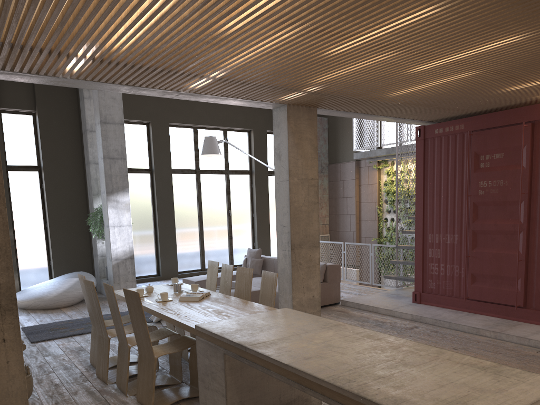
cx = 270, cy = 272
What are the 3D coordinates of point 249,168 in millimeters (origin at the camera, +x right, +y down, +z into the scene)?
(-646, -3217, 14349)

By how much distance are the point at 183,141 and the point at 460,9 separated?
34.8 feet

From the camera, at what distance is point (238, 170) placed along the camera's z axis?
46.2 feet

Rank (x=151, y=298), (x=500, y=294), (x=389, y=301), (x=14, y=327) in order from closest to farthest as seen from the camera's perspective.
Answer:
(x=14, y=327) → (x=151, y=298) → (x=500, y=294) → (x=389, y=301)

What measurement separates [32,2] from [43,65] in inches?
55.3

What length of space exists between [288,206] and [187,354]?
7.81ft

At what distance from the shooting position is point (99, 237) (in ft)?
34.2

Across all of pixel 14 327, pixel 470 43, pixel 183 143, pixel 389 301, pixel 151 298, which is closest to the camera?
pixel 14 327

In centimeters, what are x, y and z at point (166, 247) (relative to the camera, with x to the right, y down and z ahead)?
(-286, -70, 1284)

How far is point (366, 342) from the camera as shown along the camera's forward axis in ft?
11.1

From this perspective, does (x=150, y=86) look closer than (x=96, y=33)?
No

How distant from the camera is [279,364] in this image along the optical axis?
3.04m

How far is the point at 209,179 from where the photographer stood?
1360 cm

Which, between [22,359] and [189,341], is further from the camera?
[189,341]

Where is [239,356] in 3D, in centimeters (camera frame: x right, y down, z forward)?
(-23, 63, 348)

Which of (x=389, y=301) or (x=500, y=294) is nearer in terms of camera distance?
(x=500, y=294)

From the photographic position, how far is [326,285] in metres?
8.70

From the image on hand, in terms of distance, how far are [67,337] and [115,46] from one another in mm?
4862

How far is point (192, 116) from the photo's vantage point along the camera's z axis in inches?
508

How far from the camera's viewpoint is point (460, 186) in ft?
24.4

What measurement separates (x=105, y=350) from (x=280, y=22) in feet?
12.5

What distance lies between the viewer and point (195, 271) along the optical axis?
13.6 m

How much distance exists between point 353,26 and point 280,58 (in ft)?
2.93
